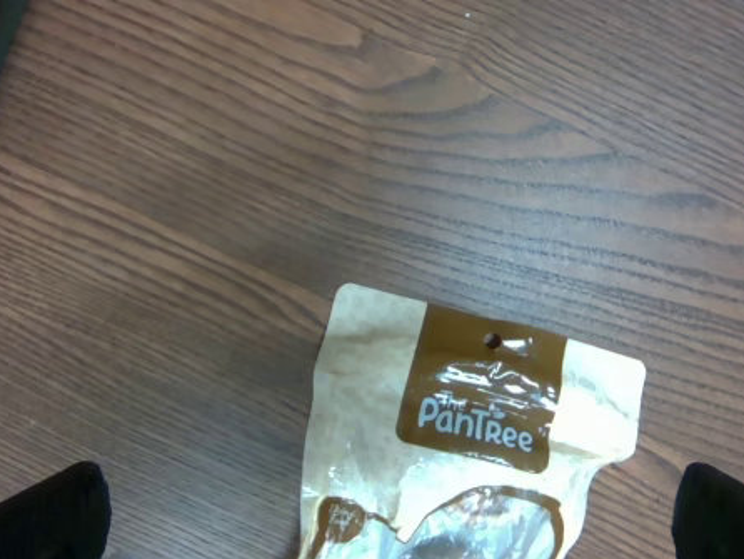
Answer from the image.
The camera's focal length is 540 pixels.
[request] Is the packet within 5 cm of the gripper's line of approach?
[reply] no
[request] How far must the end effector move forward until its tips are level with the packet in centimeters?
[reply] around 13.1 cm
